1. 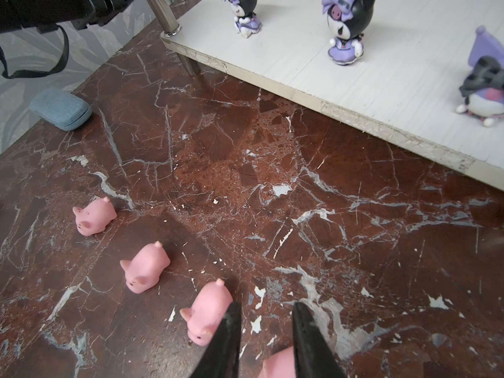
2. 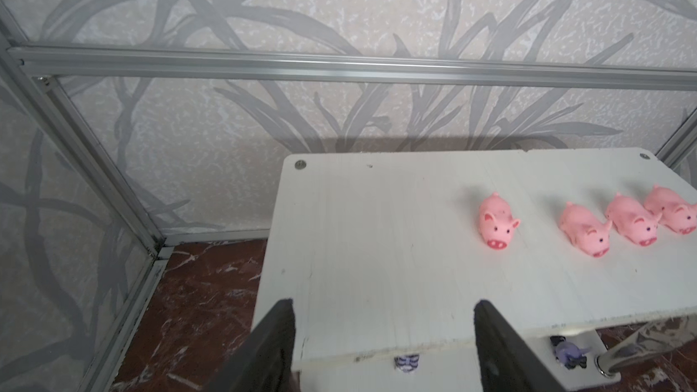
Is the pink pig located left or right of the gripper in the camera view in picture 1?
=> left
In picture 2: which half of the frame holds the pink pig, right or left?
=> right
